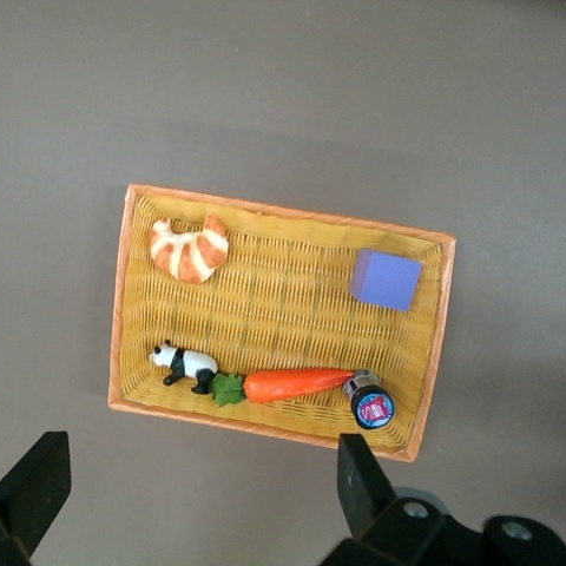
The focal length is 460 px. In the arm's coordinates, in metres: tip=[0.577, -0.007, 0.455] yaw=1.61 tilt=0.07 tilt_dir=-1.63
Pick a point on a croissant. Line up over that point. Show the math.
Croissant: at (190, 256)
Where the gripper would land: (247, 306)
Offset right in the image: about -0.068 m
Offset up in the image: about 0.069 m
Image right, in the arm's axes = (cos(yaw), sin(yaw)) = (cos(1.61), sin(1.61)) = (-0.039, 0.999)
Image up, in the arm's axes = (-sin(yaw), cos(yaw)) = (-0.999, -0.039)
Move = offset right * image right + offset up * image up = -0.068 * (-0.039, 0.999) + 0.069 * (-0.999, -0.039) = (-0.066, -0.071) m
New position = tip + move = (0.577, -0.007) + (-0.066, -0.071) = (0.511, -0.078) m
Distance to move = sqrt((-0.066)^2 + (-0.071)^2) = 0.097 m
Lined up before moving (within 0.02 m)? 0.097 >= 0.02, so no
